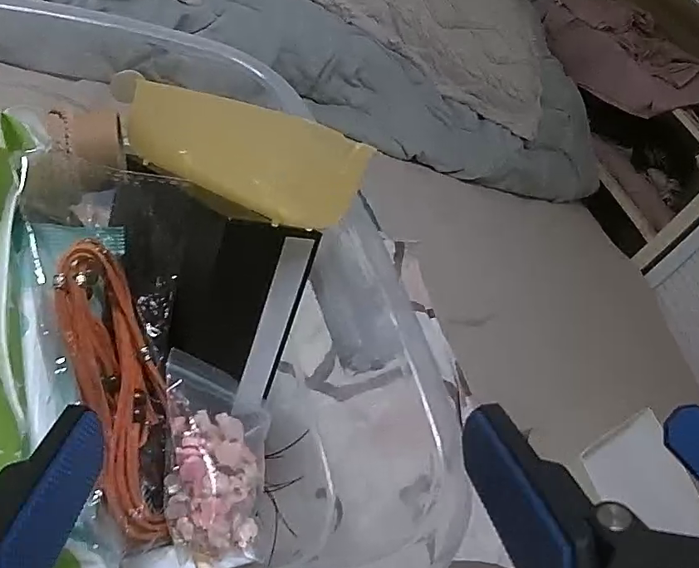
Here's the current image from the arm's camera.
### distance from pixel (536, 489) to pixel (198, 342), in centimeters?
15.9 centimeters

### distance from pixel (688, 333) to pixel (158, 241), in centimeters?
111.6 centimeters

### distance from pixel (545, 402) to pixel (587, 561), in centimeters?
60.7 centimeters

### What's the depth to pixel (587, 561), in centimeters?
6.7 centimeters

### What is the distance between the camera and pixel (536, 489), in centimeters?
8.4 centimeters

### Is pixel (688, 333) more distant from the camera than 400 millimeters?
yep

